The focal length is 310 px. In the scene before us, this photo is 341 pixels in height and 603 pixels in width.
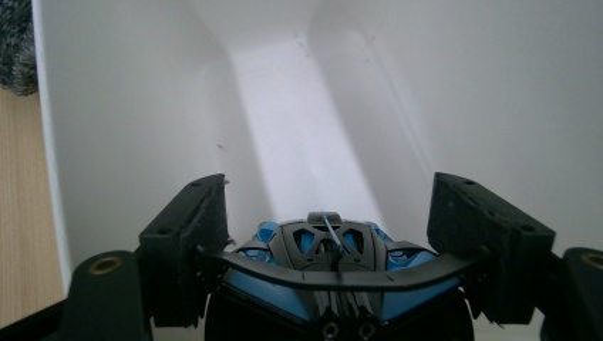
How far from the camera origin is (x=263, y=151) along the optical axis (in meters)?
0.239

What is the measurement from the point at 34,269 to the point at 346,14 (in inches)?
12.14

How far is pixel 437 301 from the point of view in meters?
0.068

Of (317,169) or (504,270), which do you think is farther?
(317,169)

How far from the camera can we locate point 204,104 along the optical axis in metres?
0.250

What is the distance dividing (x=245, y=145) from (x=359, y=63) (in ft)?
0.395

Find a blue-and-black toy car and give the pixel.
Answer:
[327,266]

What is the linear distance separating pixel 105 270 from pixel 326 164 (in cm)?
18.7

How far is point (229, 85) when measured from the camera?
0.256 meters

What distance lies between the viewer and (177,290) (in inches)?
2.62

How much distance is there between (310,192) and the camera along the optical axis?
231 mm

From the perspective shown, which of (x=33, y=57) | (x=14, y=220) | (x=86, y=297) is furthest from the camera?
(x=14, y=220)

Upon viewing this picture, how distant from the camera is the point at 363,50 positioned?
0.267m

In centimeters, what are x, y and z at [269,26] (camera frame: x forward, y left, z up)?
(26.9, 2.7, 12.6)

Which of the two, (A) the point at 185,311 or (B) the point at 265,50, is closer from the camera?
(A) the point at 185,311

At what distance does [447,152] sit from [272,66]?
0.525 ft

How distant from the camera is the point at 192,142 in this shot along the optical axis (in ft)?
0.782

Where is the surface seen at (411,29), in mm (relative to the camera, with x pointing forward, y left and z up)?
(258, -93, 118)
